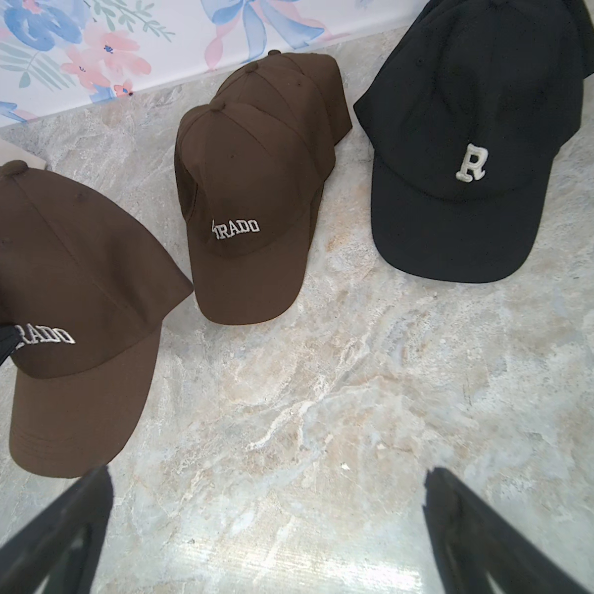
If the brown cap located at (65, 271) got shoved away from the black cap located at (468, 110), would it move to the right from the camera's view?
no
Would the black cap located at (468, 110) be right of centre in a horizontally flipped copy of this image?
no
Which way should the gripper move sideways to back away from the brown cap located at (65, 271), left or right, from the camera's view?
right
Taking the top-left corner as the origin, which would have the minimum y pixel coordinate, the black cap located at (468, 110) or the brown cap located at (65, 271)?
the black cap
